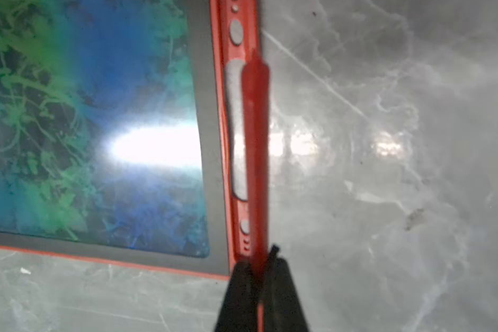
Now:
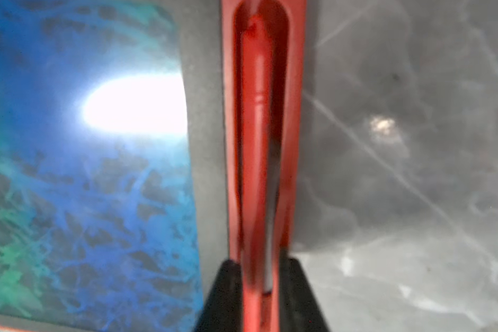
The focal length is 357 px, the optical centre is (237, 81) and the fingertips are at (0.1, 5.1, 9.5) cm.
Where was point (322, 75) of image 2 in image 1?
[270, 16]
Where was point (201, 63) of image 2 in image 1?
[198, 10]
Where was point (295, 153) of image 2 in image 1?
[259, 68]
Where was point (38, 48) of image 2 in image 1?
[102, 9]
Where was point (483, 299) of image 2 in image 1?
[405, 187]
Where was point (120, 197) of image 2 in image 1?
[147, 117]
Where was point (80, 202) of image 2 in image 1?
[120, 124]
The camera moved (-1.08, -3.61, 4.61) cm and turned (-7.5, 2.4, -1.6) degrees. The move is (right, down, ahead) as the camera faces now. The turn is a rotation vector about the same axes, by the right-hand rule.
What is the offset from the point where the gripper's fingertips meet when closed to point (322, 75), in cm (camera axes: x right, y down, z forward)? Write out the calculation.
Same point in image 1: (270, 16)
Lens distortion: small
Corrected for the turn = (270, 16) rotated by (7.5, -2.4, 1.6) degrees = (258, -33)
Disparity in y = -33 - 75 = -108 px
Pixels from centre = -33 - 81 = -114 px
Depth = (focal length · move down - pixels from centre · move ahead) / disparity = (357 · (-3.61) - (-114) · 4.61) / (-108) = (-1288.77 - (-525.54)) / (-108) = -763.23 / (-108) = 7.1 cm
Right of the camera = (x - centre x) · depth / focal length = (322 - 237) · 7.1 / 357 = 1.7 cm
Down from the camera = (y - centre y) · depth / focal length = (75 - 81) · 7.1 / 357 = -0.1 cm
From the fingertips = (right, down, depth) - fingertips = (1.7, -0.1, 7.1) - (0.1, 5.1, 9.5) = (1.6, -5.2, -2.4) cm
Between the fingers? no
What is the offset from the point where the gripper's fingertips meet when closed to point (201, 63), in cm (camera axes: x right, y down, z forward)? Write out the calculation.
Same point in image 1: (198, 10)
Lens distortion: small
Corrected for the turn = (198, 10) rotated by (7.5, -2.4, 1.6) degrees = (184, -42)
Disparity in y = -42 - 63 = -105 px
Pixels from centre = -42 - 81 = -123 px
Depth = (focal length · move down - pixels from centre · move ahead) / disparity = (357 · (-3.61) - (-123) · 4.61) / (-105) = (-1288.77 - (-567.03)) / (-105) = -721.74 / (-105) = 6.9 cm
Right of the camera = (x - centre x) · depth / focal length = (201 - 237) · 6.9 / 357 = -0.7 cm
Down from the camera = (y - centre y) · depth / focal length = (63 - 81) · 6.9 / 357 = -0.3 cm
From the fingertips = (right, down, depth) - fingertips = (-0.7, -0.3, 6.9) - (0.1, 5.1, 9.5) = (-0.8, -5.4, -2.6) cm
Between the fingers? no
